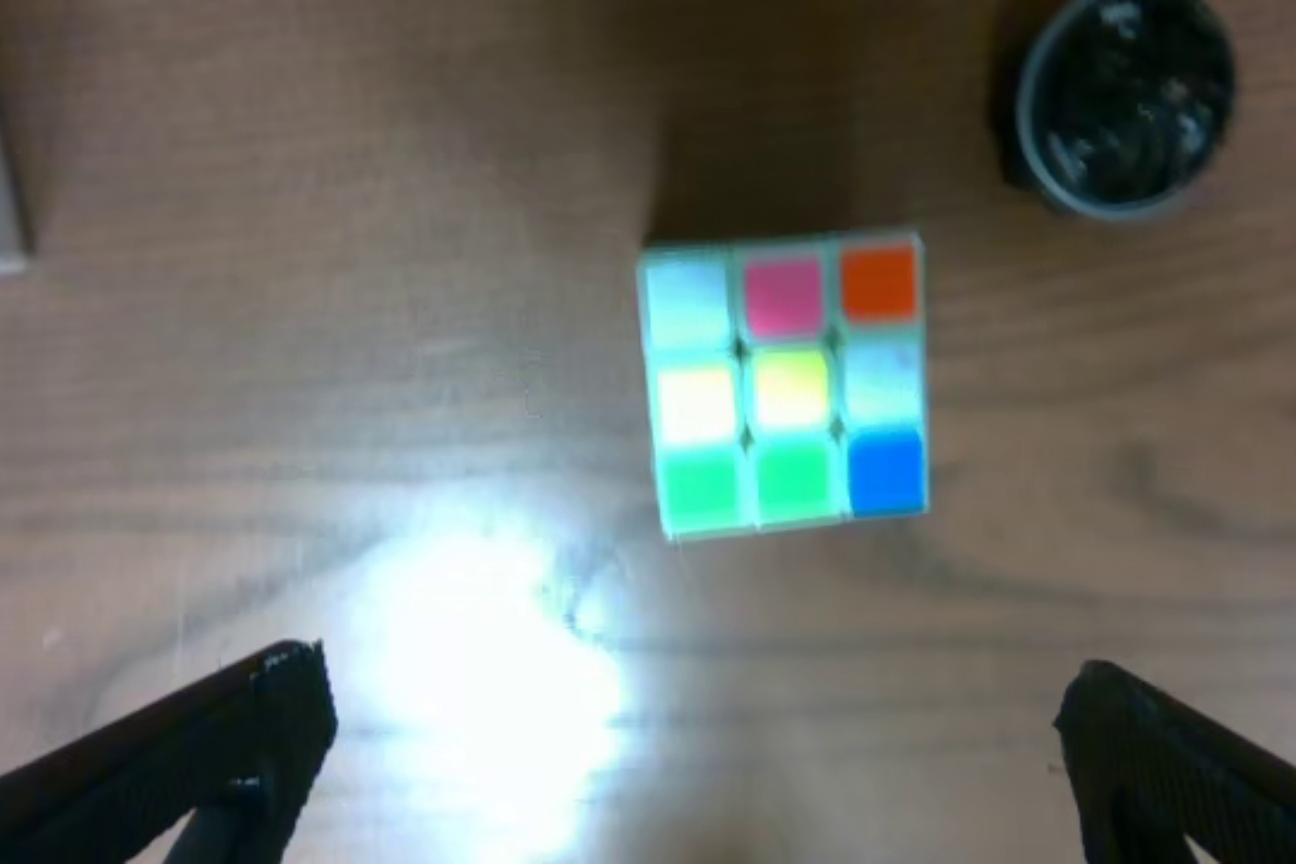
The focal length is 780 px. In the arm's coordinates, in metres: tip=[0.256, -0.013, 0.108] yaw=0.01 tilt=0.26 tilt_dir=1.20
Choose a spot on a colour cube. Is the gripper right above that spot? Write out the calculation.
Colour cube: pixel (783, 382)
Spot straight below the gripper: (647, 472)
Error right in the image ≈ 0.024 m
Error up in the image ≈ 0.033 m
Image right, in the arm's axes = (cos(yaw), sin(yaw)) = (cos(0.01), sin(0.01)) = (1.000, 0.010)
Image up, in the arm's axes = (-sin(yaw), cos(yaw)) = (-0.010, 1.000)
Move = error right × image right + error up × image up = 0.024 × (1.000, 0.010) + 0.033 × (-0.010, 1.000) = (0.024, 0.033) m
Target = tip + move = (0.256, -0.013) + (0.024, 0.033) = (0.280, 0.020) m
Length of the move = √(0.024² + 0.033²) = 0.041 m
Lined up (within 0.02 m)? 0.041 ≥ 0.02, so no
